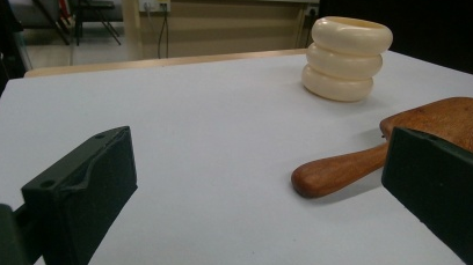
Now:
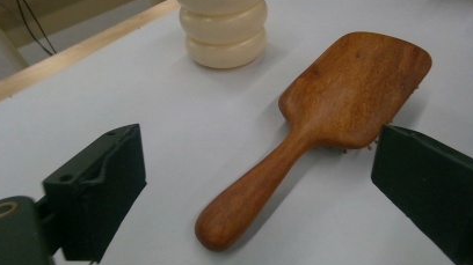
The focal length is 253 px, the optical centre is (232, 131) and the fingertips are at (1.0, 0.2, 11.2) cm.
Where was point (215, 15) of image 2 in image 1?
[339, 52]
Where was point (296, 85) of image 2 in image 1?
[400, 115]
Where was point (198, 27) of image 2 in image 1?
[321, 58]
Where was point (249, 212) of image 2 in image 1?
[344, 176]
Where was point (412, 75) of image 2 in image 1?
out of view
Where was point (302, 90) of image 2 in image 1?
[405, 118]
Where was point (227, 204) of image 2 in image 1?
[327, 164]
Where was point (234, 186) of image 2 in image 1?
[333, 157]
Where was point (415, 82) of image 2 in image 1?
out of view
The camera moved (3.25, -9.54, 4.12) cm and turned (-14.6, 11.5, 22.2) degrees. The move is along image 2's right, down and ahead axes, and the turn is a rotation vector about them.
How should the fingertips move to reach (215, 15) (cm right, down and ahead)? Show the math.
Match in image 1: (339, 52)
Lens distortion: small
With the camera's turn undone = (339, 52) rotated by (14.6, -11.5, -22.2) degrees = (242, -48)
Parallax in y = -48 - 15 = -63 px
Pixels from centre = -48 - 131 = -179 px
Depth = (focal length · move down - pixels from centre · move ahead) / parallax = (253 · (-9.54) - (-179) · 4.12) / (-63) = (-2413.62 - (-737.48)) / (-63) = -1676.14 / (-63) = 26.6 cm
Right of the camera = (x - centre x) · depth / focal length = (215 - 232) · 26.6 / 253 = -1.8 cm
Down from the camera = (y - centre y) · depth / focal length = (15 - 131) · 26.6 / 253 = -12.2 cm
From the fingertips = (right, down, depth) - fingertips = (-1.8, -12.2, 26.6) - (1.0, 0.2, 11.2) = (-2.8, -12.4, 15.4) cm
Would closing now pinch that exact spot? no
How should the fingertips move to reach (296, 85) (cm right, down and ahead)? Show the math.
Match in image 1: (400, 115)
Lens distortion: small
With the camera's turn undone = (400, 115) rotated by (14.6, -11.5, -22.2) degrees = (316, 1)
Parallax in y = 1 - 85 = -84 px
Pixels from centre = 1 - 131 = -130 px
Depth = (focal length · move down - pixels from centre · move ahead) / parallax = (253 · (-9.54) - (-130) · 4.12) / (-84) = (-2413.62 - (-535.6)) / (-84) = -1878.02 / (-84) = 22.4 cm
Right of the camera = (x - centre x) · depth / focal length = (296 - 232) · 22.4 / 253 = 5.7 cm
Down from the camera = (y - centre y) · depth / focal length = (85 - 131) · 22.4 / 253 = -4.1 cm
From the fingertips = (right, down, depth) - fingertips = (5.7, -4.1, 22.4) - (1.0, 0.2, 11.2) = (4.7, -4.3, 11.2) cm
Would closing now pinch that exact spot? no
